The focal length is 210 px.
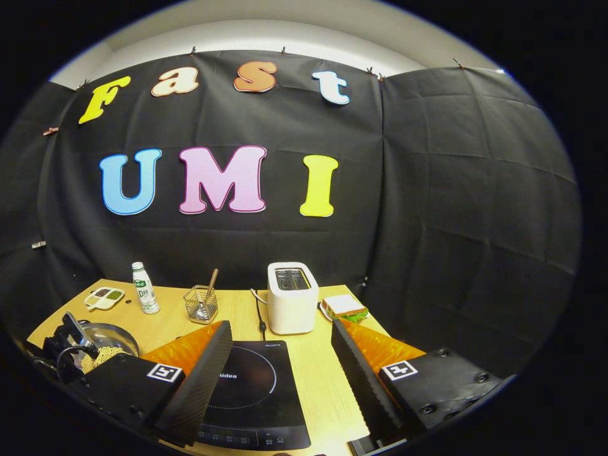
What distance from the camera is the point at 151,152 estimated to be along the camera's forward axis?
65.2cm

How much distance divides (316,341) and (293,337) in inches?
2.53

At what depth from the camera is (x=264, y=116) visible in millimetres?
796

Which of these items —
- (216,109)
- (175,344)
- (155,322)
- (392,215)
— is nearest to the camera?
(175,344)

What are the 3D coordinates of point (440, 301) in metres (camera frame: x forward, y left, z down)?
(0.715, -0.638, 0.369)

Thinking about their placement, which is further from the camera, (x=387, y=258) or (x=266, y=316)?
(x=387, y=258)

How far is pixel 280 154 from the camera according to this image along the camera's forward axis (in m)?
0.848

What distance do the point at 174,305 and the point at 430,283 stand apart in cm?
108.0

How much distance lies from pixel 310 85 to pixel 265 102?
0.963 feet

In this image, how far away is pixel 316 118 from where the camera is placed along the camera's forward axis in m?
0.871

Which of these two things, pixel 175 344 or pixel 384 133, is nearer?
pixel 175 344

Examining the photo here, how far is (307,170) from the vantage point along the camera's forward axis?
89.8cm

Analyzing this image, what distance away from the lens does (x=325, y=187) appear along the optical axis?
93.6 centimetres

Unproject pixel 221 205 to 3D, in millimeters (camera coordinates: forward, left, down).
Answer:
(809, 346, -111)

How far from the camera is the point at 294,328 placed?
0.484 meters

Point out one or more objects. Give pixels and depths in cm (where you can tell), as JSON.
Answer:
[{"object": "divided dish", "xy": [104, 297]}, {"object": "sandwich", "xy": [344, 306], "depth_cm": 57.7}, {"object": "pot", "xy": [106, 340]}, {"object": "toaster", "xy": [291, 297], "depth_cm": 46.4}, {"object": "bottle", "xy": [145, 289], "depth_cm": 47.0}, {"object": "table", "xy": [311, 367], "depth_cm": 36.5}]

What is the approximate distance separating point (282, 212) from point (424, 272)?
743mm

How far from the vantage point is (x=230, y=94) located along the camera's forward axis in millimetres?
720
